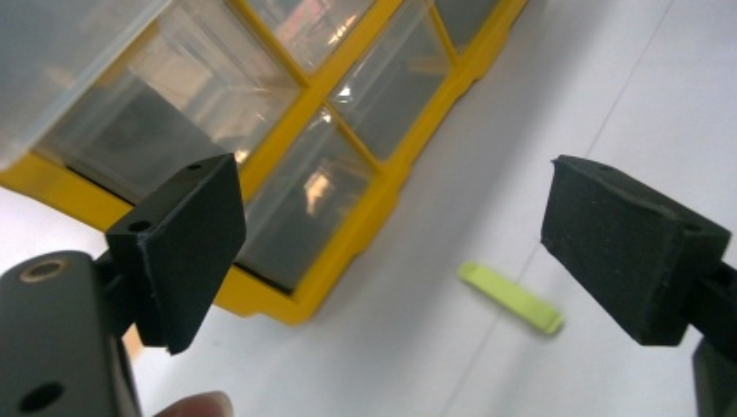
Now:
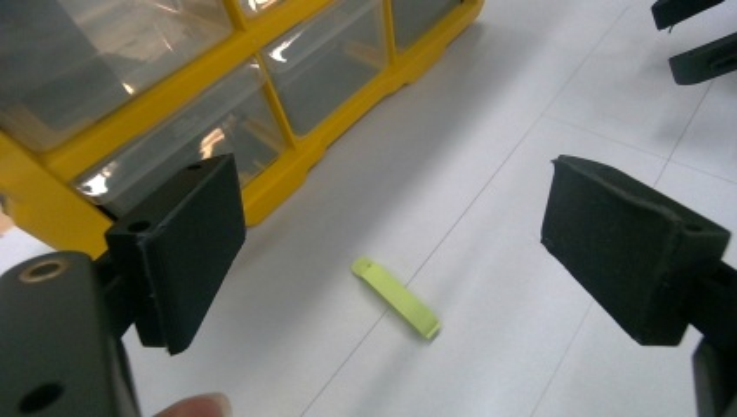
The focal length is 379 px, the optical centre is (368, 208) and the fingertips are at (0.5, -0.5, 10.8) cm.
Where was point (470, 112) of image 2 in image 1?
[551, 85]
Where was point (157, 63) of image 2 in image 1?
[253, 134]
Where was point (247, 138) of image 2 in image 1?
[340, 174]
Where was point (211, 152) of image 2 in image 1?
[316, 193]
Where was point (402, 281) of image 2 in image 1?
[512, 278]
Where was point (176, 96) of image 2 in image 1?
[272, 156]
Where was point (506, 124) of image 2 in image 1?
[596, 86]
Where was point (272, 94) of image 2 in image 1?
[347, 132]
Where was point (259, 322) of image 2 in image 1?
[382, 339]
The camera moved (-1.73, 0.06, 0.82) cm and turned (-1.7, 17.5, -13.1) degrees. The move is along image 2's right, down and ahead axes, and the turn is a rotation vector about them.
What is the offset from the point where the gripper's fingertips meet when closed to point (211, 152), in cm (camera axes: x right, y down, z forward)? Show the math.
Same point in image 1: (316, 193)
Lens distortion: small, but the parallax is too slight for a reliable depth
Estimated depth ≈ 23.2 cm
Right of the camera = (x − centre x) × depth / focal length = (211 − 368) × 23.2 / 379 = -9.6 cm
Down from the camera = (y − centre y) × depth / focal length = (152 − 208) × 23.2 / 379 = -3.4 cm
Offset = (right, down, depth) − fingertips = (-9.6, -3.4, 23.2) − (0.5, -0.5, 10.8) = (-10.1, -2.9, 12.4) cm
Would the fingertips close on that exact spot? no
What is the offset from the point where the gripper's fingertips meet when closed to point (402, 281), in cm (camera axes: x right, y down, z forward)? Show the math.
Same point in image 1: (512, 278)
Lens distortion: small
Corrected for the turn = (512, 278) rotated by (1.7, -17.5, 13.1) degrees = (374, 279)
Disparity in x = 374 − 402 = -28 px
Pixels from centre = 374 − 368 = 6 px
Depth = (focal length × move right − pixels from centre × move ahead) / disparity = (379 × (-1.73) − 6 × 0.82) / (-28) = (-655.67 − 4.92) / (-28) = -660.59 / (-28) = 23.6 cm
Right of the camera = (x − centre x) × depth / focal length = (402 − 368) × 23.6 / 379 = 2.1 cm
Down from the camera = (y − centre y) × depth / focal length = (281 − 208) × 23.6 / 379 = 4.5 cm
Offset = (right, down, depth) − fingertips = (2.1, 4.5, 23.6) − (0.5, -0.5, 10.8) = (1.6, 5.0, 12.8) cm
Would the fingertips close on that exact spot? no
